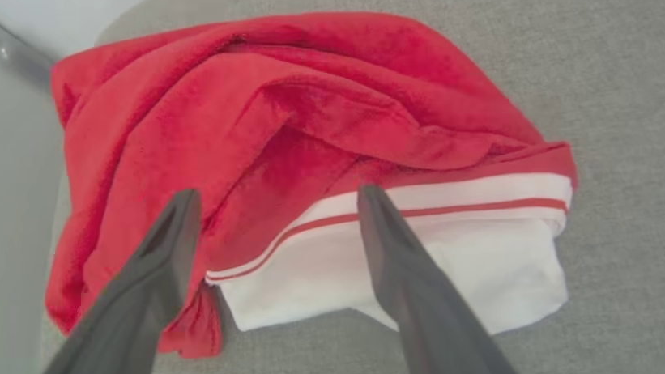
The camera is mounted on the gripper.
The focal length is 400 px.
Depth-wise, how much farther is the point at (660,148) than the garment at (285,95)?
0.027 meters

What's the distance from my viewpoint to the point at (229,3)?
0.285 meters

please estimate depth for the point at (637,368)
0.154 meters

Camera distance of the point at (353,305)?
0.178 meters

